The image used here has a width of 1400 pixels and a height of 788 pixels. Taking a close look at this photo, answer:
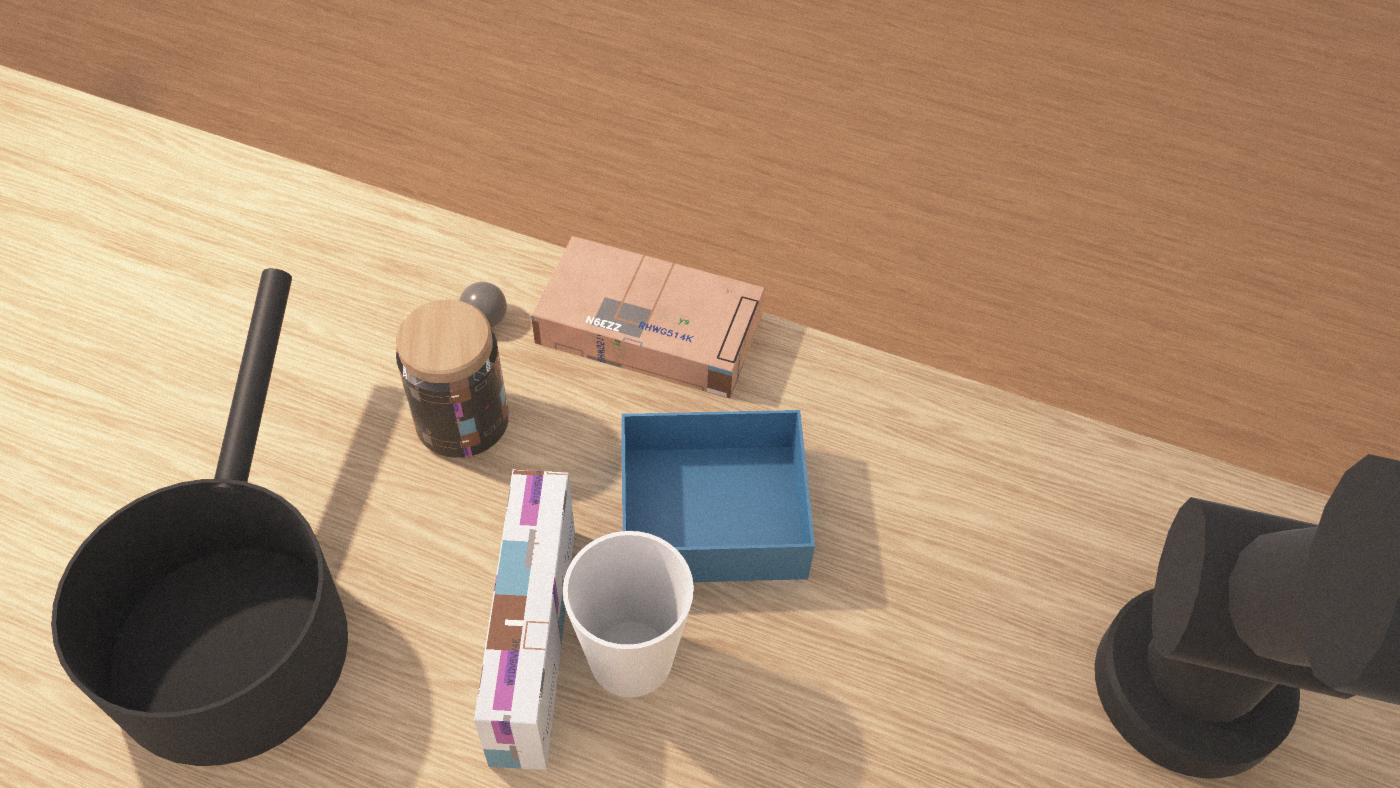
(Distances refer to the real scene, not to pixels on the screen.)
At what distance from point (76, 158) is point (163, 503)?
0.464m

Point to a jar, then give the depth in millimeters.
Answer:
(452, 378), 918 millimeters

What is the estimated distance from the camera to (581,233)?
2052 millimetres

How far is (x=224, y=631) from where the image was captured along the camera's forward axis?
911 mm

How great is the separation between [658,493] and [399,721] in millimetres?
252

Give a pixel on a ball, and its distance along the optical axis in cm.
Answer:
[486, 301], 104.8 cm

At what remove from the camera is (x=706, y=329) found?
103.5 cm

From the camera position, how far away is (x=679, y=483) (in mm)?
993

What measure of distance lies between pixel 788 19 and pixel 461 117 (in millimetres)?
635

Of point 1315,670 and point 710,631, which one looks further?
point 710,631

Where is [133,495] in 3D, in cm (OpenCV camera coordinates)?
(-43.1, 7.7, 97.7)

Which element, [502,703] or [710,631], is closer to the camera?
[502,703]

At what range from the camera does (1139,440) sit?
1031mm

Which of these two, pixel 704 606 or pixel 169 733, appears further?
pixel 704 606

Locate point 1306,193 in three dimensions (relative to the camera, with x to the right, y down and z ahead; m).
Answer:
(1.014, -0.335, 2.147)

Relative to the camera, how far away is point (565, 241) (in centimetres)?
204.2

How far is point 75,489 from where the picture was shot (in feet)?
3.212

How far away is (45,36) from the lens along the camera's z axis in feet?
7.503

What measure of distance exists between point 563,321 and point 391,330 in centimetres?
15.3
